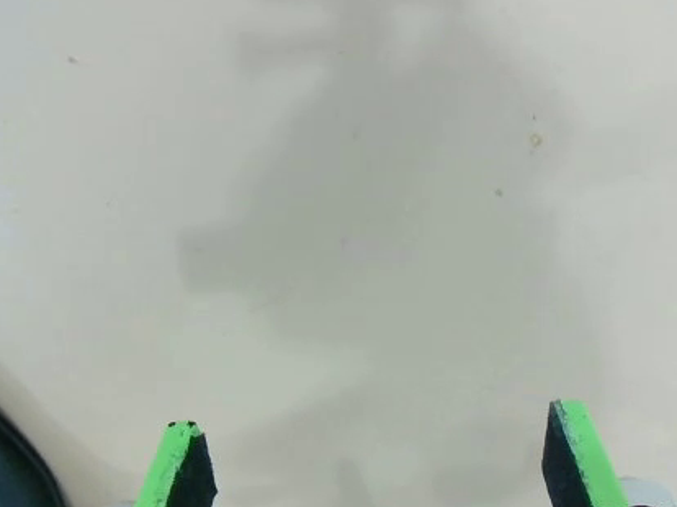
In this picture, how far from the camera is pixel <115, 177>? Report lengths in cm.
24.1 cm.
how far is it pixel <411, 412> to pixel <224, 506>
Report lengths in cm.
11.8 cm.
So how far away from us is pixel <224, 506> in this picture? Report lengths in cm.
30.0 cm.
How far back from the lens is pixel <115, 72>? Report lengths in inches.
8.9 in.
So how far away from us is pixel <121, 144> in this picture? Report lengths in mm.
236 mm.
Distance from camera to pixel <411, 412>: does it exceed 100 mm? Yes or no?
Yes.
